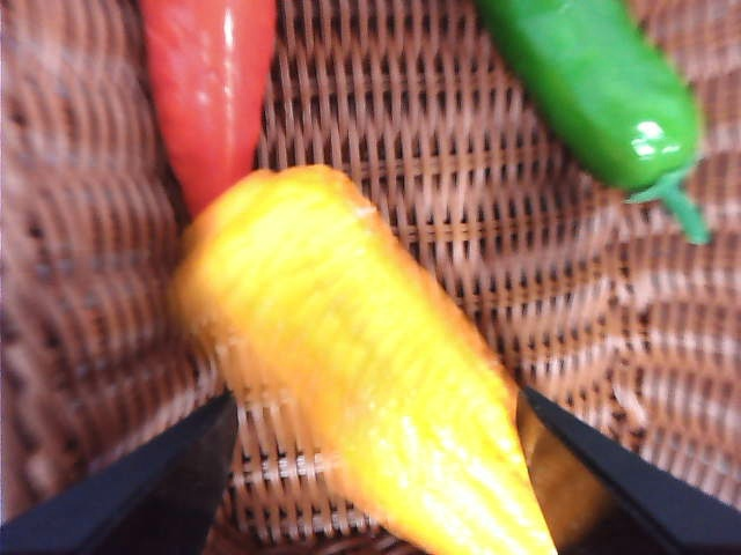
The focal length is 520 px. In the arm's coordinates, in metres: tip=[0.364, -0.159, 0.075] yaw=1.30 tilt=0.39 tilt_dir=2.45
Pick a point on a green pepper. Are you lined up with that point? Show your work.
Green pepper: pixel (596, 94)
Going straight down, the gripper lands at: (383, 404)
Offset right in the picture ≈ 0.061 m
Offset up in the picture ≈ 0.079 m
Picture right, in the arm's axes = (cos(yaw), sin(yaw)) = (cos(1.30), sin(1.30)) = (0.267, 0.964)
Picture up, in the arm's axes = (-sin(yaw), cos(yaw)) = (-0.964, 0.267)
Move = offset right × picture right + offset up × picture up = 0.061 × (0.267, 0.964) + 0.079 × (-0.964, 0.267) = (-0.060, 0.080) m
Target = tip + move = (0.364, -0.159) + (-0.060, 0.080) = (0.304, -0.079) m
Distance to move = √((-0.060)² + 0.080²) = 0.100 m
Lined up (within 0.02 m)? 0.100 ≥ 0.02, so no
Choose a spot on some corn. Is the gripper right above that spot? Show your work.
Corn: pixel (360, 370)
Going straight down, the gripper lands at: (383, 404)
Offset right in the picture ≈ -0.005 m
Offset up in the picture ≈ 0.008 m
Picture right, in the arm's axes = (cos(yaw), sin(yaw)) = (cos(1.30), sin(1.30)) = (0.267, 0.964)
Picture up, in the arm's axes = (-sin(yaw), cos(yaw)) = (-0.964, 0.267)
Move = offset right × picture right + offset up × picture up = -0.005 × (0.267, 0.964) + 0.008 × (-0.964, 0.267) = (-0.009, -0.003) m
Target = tip + move = (0.364, -0.159) + (-0.009, -0.003) = (0.355, -0.162) m
Distance to move = √((-0.009)² + (-0.003)²) = 0.009 m
Lined up (within 0.02 m)? 0.009 < 0.02, so yes
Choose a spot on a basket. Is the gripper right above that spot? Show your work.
Basket: pixel (94, 231)
Going straight down, the gripper lands at: (383, 404)
Offset right in the picture ≈ -0.061 m
Offset up in the picture ≈ 0.039 m
Picture right, in the arm's axes = (cos(yaw), sin(yaw)) = (cos(1.30), sin(1.30)) = (0.267, 0.964)
Picture up, in the arm's axes = (-sin(yaw), cos(yaw)) = (-0.964, 0.267)
Move = offset right × picture right + offset up × picture up = -0.061 × (0.267, 0.964) + 0.039 × (-0.964, 0.267) = (-0.054, -0.048) m
Target = tip + move = (0.364, -0.159) + (-0.054, -0.048) = (0.310, -0.207) m
Distance to move = √((-0.054)² + (-0.048)²) = 0.072 m
Lined up (within 0.02 m)? 0.072 ≥ 0.02, so no
